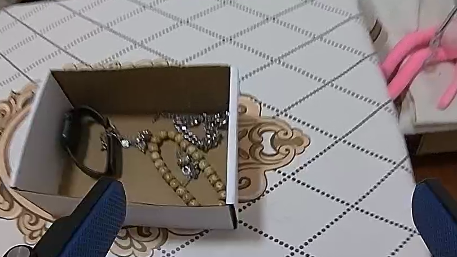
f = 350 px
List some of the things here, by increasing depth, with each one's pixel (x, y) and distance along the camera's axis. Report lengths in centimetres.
- white cardboard box: [44, 174], 25.1 cm
- black smart watch: [75, 121], 29.5 cm

